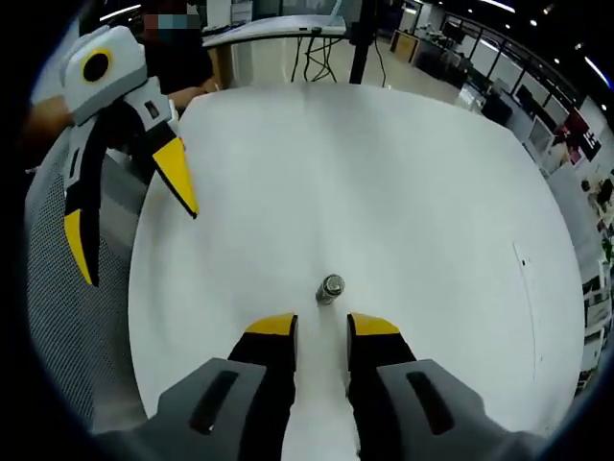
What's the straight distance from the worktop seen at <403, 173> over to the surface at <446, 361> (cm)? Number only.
25.1
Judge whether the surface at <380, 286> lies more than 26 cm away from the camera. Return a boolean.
False
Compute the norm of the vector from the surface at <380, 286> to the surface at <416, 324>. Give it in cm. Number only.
5.7
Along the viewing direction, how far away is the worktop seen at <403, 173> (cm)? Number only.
26.5
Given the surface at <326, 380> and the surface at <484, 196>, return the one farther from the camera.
surface at <484, 196>
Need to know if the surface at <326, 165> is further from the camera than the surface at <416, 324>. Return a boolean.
True
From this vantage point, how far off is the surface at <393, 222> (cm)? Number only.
22.4
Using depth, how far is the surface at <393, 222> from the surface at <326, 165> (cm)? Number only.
11.1
